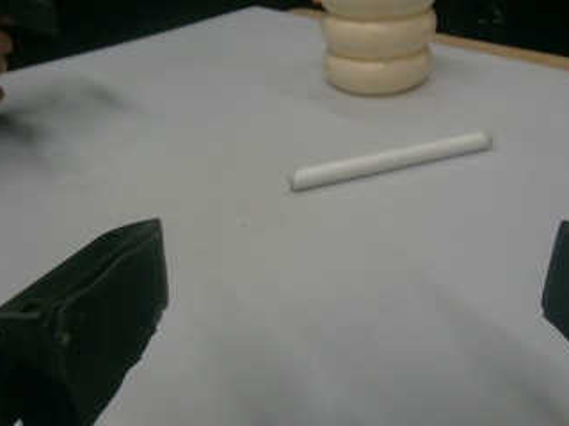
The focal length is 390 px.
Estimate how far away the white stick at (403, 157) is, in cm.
27.8
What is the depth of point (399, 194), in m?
0.25
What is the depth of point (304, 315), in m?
0.18
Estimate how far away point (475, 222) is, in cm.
22.3
